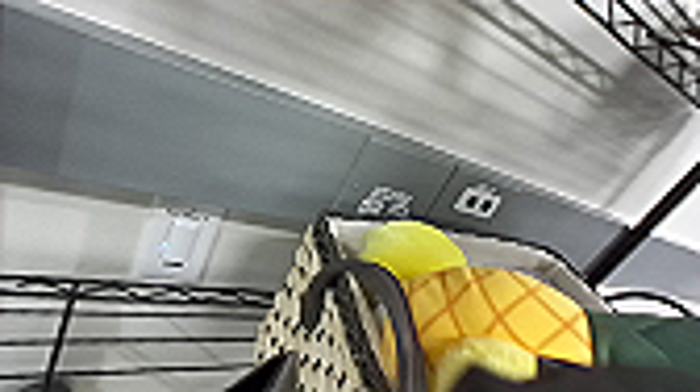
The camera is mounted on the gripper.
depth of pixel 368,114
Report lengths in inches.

16.5

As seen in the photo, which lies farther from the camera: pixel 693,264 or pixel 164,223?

pixel 693,264

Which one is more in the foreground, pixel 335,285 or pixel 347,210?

pixel 335,285

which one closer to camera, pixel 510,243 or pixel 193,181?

pixel 193,181

